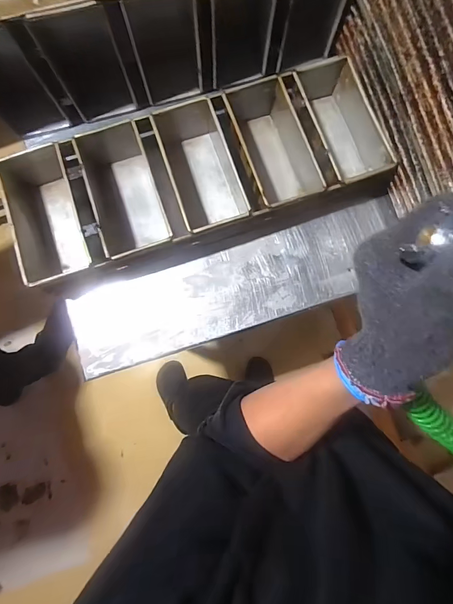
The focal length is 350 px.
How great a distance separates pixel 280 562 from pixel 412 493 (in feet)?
0.54

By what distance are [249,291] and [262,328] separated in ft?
2.81

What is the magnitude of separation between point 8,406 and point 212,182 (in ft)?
4.31

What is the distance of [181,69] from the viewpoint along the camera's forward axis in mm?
656

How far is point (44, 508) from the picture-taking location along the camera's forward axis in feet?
4.75

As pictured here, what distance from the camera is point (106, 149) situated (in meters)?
0.60

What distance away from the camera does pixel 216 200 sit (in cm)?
61.5

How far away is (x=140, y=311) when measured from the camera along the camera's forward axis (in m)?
0.60

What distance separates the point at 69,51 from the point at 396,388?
586 mm

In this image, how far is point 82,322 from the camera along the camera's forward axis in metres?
0.59

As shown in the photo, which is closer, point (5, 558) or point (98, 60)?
point (98, 60)

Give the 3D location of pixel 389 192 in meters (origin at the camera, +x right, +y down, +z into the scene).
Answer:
(0.281, -0.190, 0.585)

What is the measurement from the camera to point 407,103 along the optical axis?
0.48 m

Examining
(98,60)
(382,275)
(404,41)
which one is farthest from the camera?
(98,60)

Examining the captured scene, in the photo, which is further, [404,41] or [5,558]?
[5,558]

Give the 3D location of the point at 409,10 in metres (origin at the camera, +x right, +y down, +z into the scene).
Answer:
(0.236, -0.379, 0.429)

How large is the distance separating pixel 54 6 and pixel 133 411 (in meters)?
1.32

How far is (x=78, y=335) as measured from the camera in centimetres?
60.3

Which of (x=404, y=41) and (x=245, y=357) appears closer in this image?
(x=404, y=41)

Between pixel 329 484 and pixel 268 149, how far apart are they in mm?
538

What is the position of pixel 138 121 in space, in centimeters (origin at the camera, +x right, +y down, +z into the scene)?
(-13.5, -28.0, 52.7)

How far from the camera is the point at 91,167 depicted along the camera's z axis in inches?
23.22

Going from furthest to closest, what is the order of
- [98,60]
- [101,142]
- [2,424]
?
[2,424] > [101,142] > [98,60]
